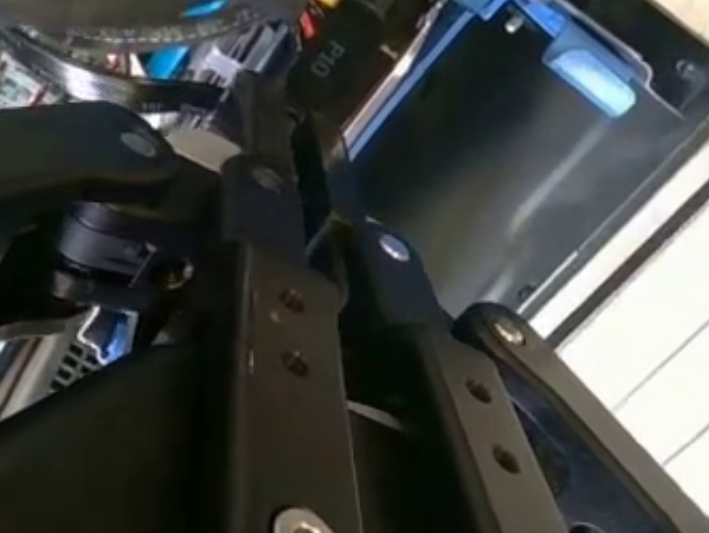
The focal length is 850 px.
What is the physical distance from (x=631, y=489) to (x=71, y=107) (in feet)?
0.270

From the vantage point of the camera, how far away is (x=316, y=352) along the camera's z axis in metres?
0.090

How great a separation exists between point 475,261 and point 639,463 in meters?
0.097

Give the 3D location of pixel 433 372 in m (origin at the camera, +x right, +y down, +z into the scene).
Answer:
(0.008, 0.012, 0.098)

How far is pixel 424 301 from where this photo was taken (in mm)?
119

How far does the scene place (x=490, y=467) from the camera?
0.087 m

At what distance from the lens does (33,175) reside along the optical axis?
0.091m

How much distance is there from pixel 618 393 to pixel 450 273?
0.649 feet

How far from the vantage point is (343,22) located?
14.9 cm

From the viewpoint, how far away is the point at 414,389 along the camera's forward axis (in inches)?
3.89

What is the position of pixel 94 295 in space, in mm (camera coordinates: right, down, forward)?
(-33, 4, 105)

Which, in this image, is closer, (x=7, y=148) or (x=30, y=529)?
(x=30, y=529)

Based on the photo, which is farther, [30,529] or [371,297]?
[371,297]

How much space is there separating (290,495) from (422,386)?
0.095ft

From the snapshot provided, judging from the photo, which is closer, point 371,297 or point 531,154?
point 371,297

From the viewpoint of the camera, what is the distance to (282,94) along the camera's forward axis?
0.151 metres

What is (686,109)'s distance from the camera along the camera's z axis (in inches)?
6.12
